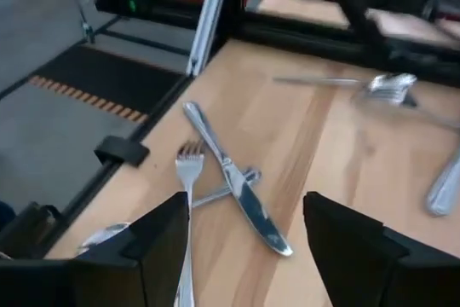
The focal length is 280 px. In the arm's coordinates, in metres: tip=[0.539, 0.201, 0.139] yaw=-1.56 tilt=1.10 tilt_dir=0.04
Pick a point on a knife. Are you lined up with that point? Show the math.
Knife: at (244, 200)
Spot straight below the gripper: (246, 300)
Gap right in the image ~ 0.004 m
Gap up in the image ~ 0.084 m
Image right, in the arm's axes = (cos(yaw), sin(yaw)) = (cos(-1.56), sin(-1.56)) = (0.011, -1.000)
Image up, in the arm's axes = (-sin(yaw), cos(yaw)) = (1.000, 0.011)
Move = gap right * image right + gap up * image up = 0.004 * (0.011, -1.000) + 0.084 * (1.000, 0.011) = (0.084, -0.003) m
Target = tip + move = (0.539, 0.201) + (0.084, -0.003) = (0.623, 0.198) m
Distance to move = sqrt(0.084**2 + (-0.003)**2) = 0.084 m
Lined up (within 0.02 m)? 0.084 >= 0.02, so no
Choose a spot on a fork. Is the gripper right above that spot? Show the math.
Fork: at (187, 184)
Spot straight below the gripper: (246, 300)
Gap right in the image ~ -0.052 m
Gap up in the image ~ 0.108 m
Image right, in the arm's axes = (cos(yaw), sin(yaw)) = (cos(-1.56), sin(-1.56)) = (0.011, -1.000)
Image up, in the arm's axes = (-sin(yaw), cos(yaw)) = (1.000, 0.011)
Move = gap right * image right + gap up * image up = -0.052 * (0.011, -1.000) + 0.108 * (1.000, 0.011) = (0.107, 0.053) m
Target = tip + move = (0.539, 0.201) + (0.107, 0.053) = (0.646, 0.254) m
Distance to move = sqrt(0.107**2 + 0.053**2) = 0.119 m
Lined up (within 0.02 m)? 0.119 >= 0.02, so no
